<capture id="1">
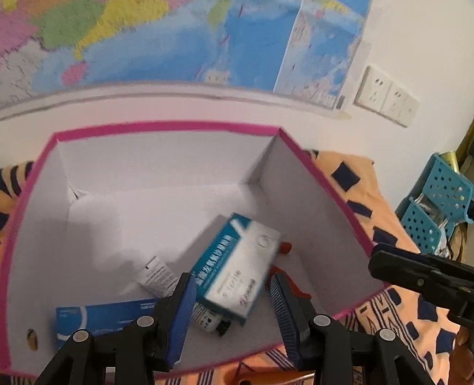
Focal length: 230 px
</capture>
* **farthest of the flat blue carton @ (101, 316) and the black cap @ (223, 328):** black cap
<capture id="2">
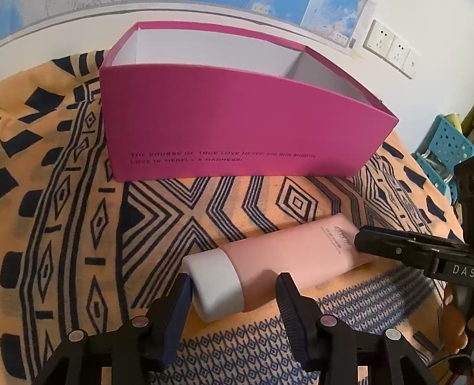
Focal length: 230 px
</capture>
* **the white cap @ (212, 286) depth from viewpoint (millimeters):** 108
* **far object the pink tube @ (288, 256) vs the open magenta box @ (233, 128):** open magenta box
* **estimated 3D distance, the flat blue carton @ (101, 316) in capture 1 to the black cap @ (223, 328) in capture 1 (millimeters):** 111
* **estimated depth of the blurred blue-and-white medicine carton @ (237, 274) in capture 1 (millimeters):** 200
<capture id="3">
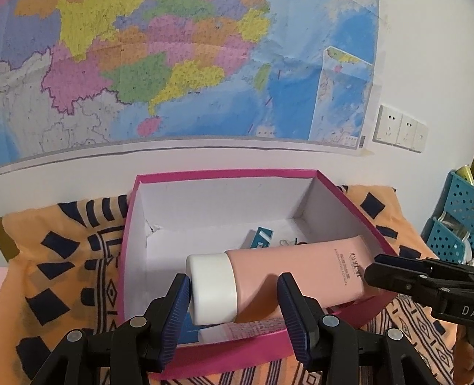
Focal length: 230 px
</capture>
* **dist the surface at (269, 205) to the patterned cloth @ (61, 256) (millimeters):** 387
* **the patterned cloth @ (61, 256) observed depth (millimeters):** 297
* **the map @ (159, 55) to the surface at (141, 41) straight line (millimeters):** 38
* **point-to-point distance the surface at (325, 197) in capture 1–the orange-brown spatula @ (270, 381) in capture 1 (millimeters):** 194
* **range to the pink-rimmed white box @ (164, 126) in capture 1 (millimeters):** 244
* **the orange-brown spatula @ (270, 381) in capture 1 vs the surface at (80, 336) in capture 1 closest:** surface at (80, 336) in capture 1
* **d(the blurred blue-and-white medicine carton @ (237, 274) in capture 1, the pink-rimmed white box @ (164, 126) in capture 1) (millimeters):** 181
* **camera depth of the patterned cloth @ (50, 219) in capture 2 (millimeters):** 137
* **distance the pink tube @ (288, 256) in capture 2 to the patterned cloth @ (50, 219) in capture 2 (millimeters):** 187
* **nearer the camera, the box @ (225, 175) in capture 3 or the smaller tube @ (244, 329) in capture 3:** smaller tube
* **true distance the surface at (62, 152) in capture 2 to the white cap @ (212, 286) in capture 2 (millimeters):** 217
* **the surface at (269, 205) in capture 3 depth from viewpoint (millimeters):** 385
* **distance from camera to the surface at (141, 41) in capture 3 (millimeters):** 246
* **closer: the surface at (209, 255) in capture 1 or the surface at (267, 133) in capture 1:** surface at (209, 255) in capture 1
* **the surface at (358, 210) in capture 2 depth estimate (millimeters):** 235
